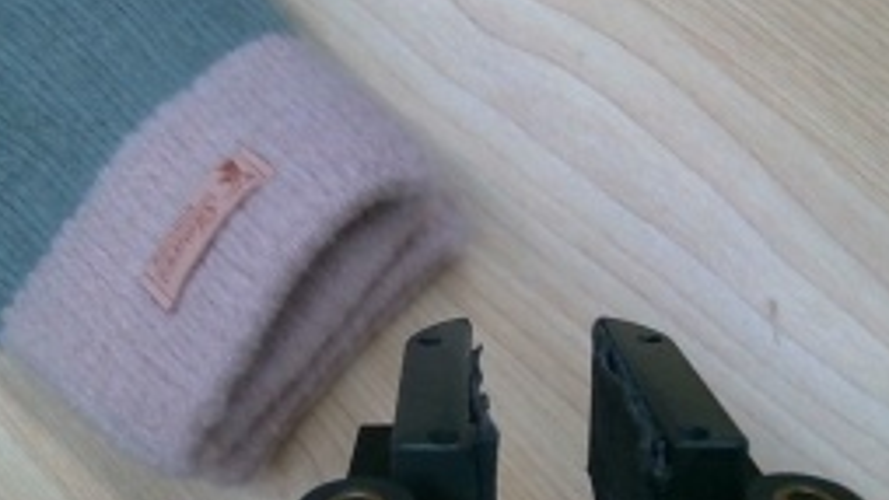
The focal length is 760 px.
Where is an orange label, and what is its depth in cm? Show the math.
Position in the image: (243, 169)
Endpoints: (151, 294), (253, 156)
Span in the image = √((253 − 151)² + (294 − 156)²) = 172 px
Actual span ≈ 3.1 cm
Depth = focal length × actual span / span in the image = 760 × 3.1 / 172 = 13.7 cm
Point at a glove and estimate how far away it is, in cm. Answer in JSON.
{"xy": [117, 169], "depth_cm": 15.0}
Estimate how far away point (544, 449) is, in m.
0.166
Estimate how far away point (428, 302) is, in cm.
17.4
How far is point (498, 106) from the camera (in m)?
0.183
